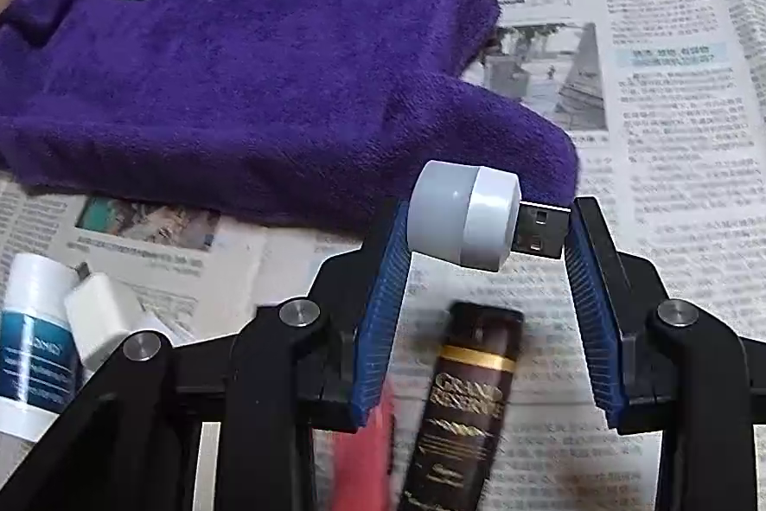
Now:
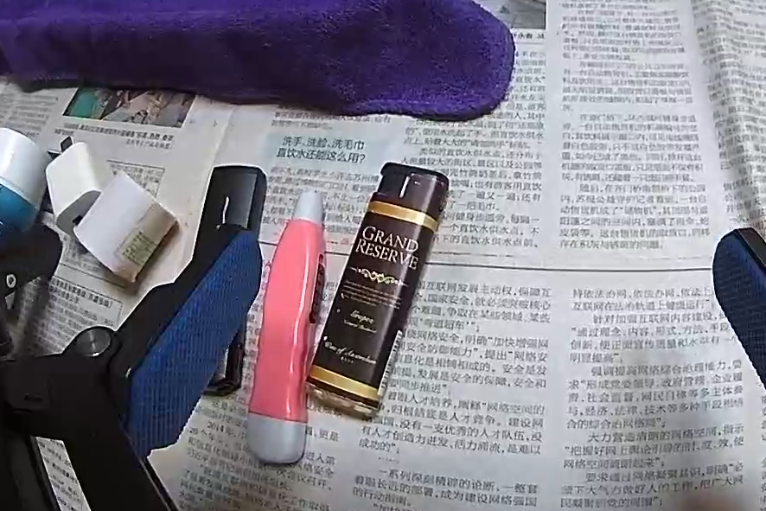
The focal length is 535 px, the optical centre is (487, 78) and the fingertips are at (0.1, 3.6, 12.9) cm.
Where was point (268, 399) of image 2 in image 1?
out of view
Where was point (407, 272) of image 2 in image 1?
[490, 421]
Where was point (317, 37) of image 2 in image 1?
[360, 170]
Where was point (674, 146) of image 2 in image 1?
[753, 253]
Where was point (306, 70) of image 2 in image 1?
[348, 200]
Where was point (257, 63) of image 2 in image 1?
[290, 189]
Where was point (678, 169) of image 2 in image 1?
[759, 278]
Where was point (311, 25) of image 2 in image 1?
[351, 157]
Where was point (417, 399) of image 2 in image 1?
out of view
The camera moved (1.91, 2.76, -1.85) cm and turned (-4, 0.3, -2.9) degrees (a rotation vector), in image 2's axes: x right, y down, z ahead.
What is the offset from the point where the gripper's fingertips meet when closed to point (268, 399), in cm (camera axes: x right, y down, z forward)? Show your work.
Same point in image 1: out of view, so can't triangulate
Depth ~ 12.2 cm
Right of the camera ~ -6.2 cm
Down from the camera ~ 9.1 cm
From the fingertips = (right, down, depth) - fingertips = (-6.2, 9.1, 12.2) - (0.1, 3.6, 12.9) = (-6.3, 5.5, -0.7) cm
Between the fingers? no
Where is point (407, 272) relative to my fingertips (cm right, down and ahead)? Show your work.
Same point in image 1: (490, 421)
Lens distortion: too large to triangulate
Depth ~ 14.7 cm
Right of the camera ~ -2.3 cm
Down from the camera ~ 5.6 cm
From the fingertips = (right, down, depth) - fingertips = (-2.3, 5.6, 14.7) - (0.1, 3.6, 12.9) = (-2.4, 2.0, 1.8) cm
Between the fingers? no
